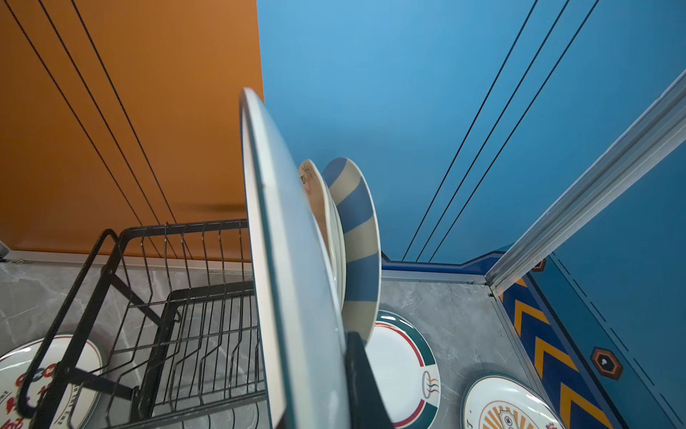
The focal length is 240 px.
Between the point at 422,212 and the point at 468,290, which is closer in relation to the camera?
the point at 422,212

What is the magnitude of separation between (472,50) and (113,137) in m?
0.539

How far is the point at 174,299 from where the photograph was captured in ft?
1.467

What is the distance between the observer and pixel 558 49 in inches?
12.30

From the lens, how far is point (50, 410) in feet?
0.641

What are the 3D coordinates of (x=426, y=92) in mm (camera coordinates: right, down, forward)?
(131, -154, 344)

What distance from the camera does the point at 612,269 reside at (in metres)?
0.423

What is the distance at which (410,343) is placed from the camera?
49.1 centimetres

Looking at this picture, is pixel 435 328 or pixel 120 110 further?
pixel 435 328

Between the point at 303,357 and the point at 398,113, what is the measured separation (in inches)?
14.06

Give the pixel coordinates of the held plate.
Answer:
(293, 260)

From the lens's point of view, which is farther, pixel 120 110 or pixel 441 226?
pixel 441 226

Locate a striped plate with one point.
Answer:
(356, 230)

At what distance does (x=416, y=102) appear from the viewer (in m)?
0.353

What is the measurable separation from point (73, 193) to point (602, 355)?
3.287ft

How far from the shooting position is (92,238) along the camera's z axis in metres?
0.535

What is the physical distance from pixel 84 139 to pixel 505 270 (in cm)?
90.0

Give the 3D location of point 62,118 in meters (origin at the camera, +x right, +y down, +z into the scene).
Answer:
(-0.406, -0.124, 0.358)

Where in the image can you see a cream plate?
[313, 193]

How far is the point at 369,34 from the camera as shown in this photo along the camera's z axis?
0.974ft
